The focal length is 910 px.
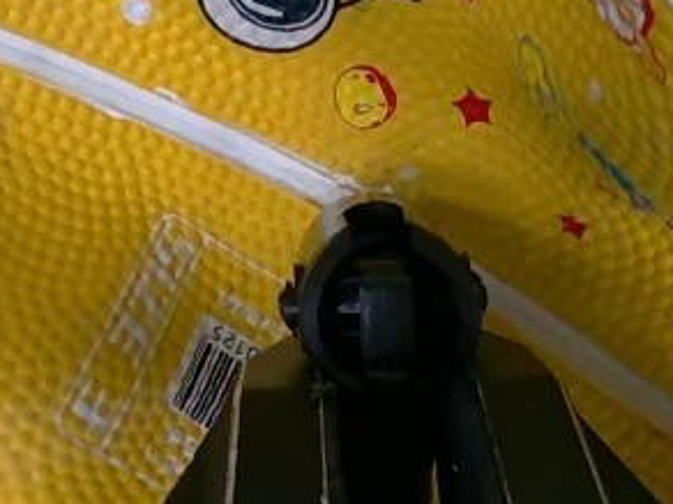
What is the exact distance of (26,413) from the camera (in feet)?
0.330

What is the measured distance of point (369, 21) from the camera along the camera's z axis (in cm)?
10.3

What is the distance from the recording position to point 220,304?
11.0 cm

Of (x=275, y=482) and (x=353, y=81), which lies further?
(x=353, y=81)

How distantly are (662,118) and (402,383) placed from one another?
32mm

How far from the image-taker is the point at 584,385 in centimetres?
10.4

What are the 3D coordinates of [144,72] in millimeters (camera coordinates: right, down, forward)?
(-23, -22, 109)

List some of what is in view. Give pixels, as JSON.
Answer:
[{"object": "needle", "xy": [379, 307]}]

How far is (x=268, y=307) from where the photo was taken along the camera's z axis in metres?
0.111

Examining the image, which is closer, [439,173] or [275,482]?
[275,482]

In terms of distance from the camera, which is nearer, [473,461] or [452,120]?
[473,461]

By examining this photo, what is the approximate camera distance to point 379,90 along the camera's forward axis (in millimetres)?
107

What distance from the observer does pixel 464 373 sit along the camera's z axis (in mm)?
84

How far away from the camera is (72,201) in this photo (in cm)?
10.9

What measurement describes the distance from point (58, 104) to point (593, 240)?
0.211 ft

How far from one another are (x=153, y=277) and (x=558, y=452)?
0.056m

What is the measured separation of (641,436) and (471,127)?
3.9cm

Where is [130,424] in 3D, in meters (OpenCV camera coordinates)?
(-0.024, 0.020, 0.104)
